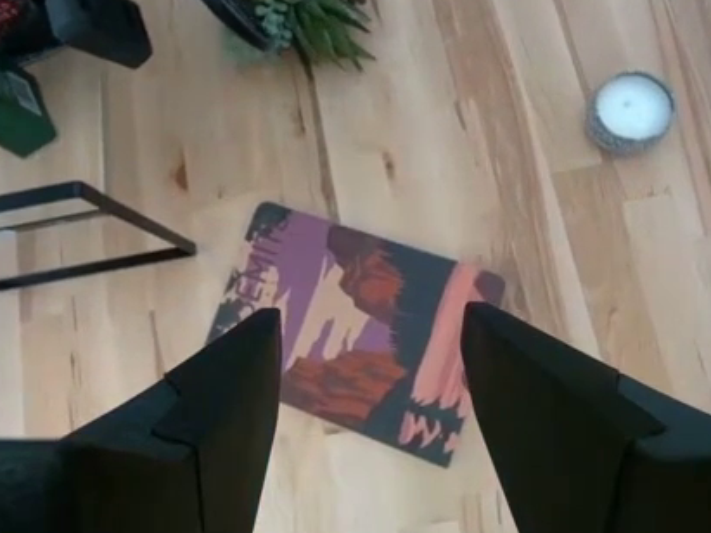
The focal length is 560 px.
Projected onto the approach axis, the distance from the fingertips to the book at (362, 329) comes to 30.4 centimeters.
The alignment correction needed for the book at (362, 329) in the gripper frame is 1.9 centimeters to the right and 16.6 centimeters down.
